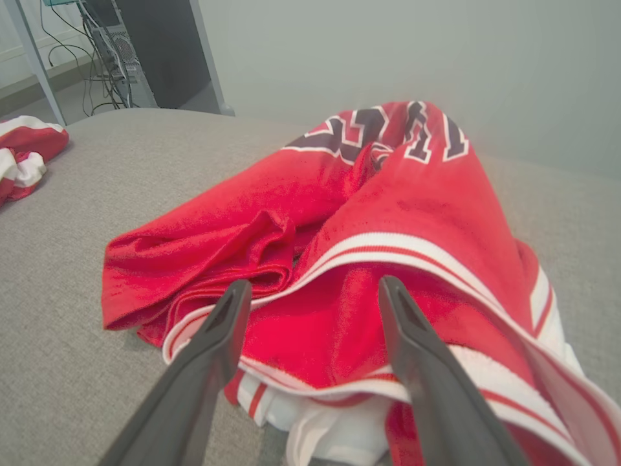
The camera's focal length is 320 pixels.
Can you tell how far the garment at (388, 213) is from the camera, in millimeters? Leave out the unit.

131

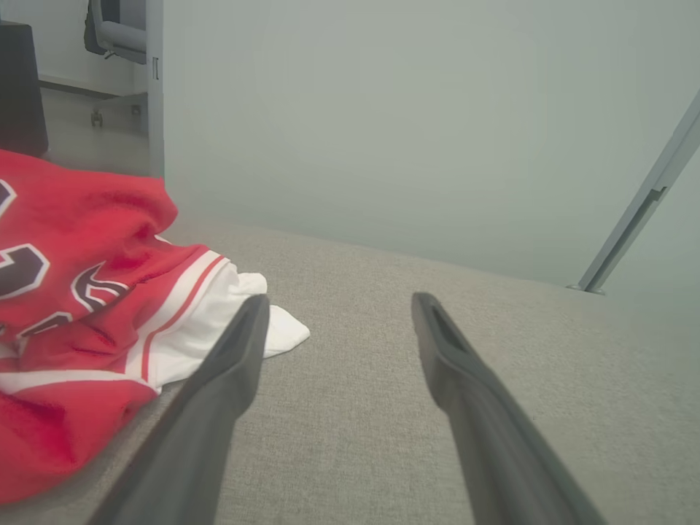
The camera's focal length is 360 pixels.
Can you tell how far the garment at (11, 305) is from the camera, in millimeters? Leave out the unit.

151

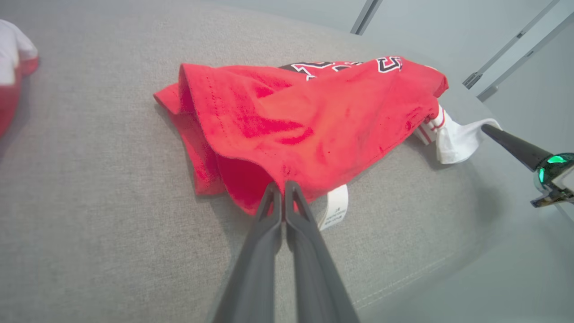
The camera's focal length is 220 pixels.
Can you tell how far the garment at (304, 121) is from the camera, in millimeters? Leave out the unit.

163

